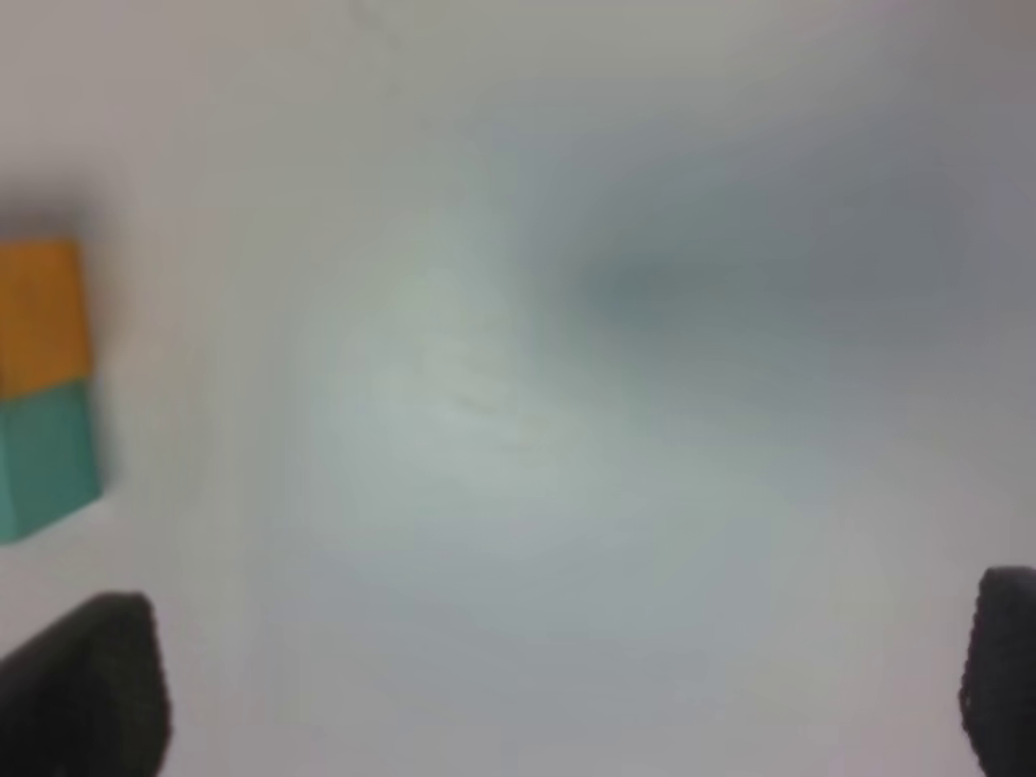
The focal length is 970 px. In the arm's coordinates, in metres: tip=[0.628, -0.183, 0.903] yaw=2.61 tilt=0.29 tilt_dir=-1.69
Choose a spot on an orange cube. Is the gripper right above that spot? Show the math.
Orange cube: pixel (44, 335)
Spot straight below the gripper: (593, 441)
Error right in the image ≈ -0.144 m
Error up in the image ≈ 0.028 m
Image right, in the arm's axes = (cos(yaw), sin(yaw)) = (cos(2.61), sin(2.61)) = (-0.862, 0.507)
Image up, in the arm's axes = (-sin(yaw), cos(yaw)) = (-0.507, -0.862)
Move = error right × image right + error up × image up = -0.144 × (-0.862, 0.507) + 0.028 × (-0.507, -0.862) = (0.110, -0.097) m
Goal = tip + move = (0.628, -0.183) + (0.110, -0.097) = (0.738, -0.280) m
Distance to move = √(0.110² + (-0.097)²) = 0.147 m
Lined up (within 0.02 m)? 0.147 ≥ 0.02, so no
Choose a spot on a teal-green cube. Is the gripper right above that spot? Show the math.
Teal-green cube: pixel (59, 408)
Spot straight below the gripper: (593, 441)
Error right in the image ≈ -0.145 m
Error up in the image ≈ 0.008 m
Image right, in the arm's axes = (cos(yaw), sin(yaw)) = (cos(2.61), sin(2.61)) = (-0.862, 0.507)
Image up, in the arm's axes = (-sin(yaw), cos(yaw)) = (-0.507, -0.862)
Move = error right × image right + error up × image up = -0.145 × (-0.862, 0.507) + 0.008 × (-0.507, -0.862) = (0.121, -0.080) m
Goal = tip + move = (0.628, -0.183) + (0.121, -0.080) = (0.749, -0.263) m
Distance to move = √(0.121² + (-0.080)²) = 0.145 m
Lined up (within 0.02 m)? 0.145 ≥ 0.02, so no
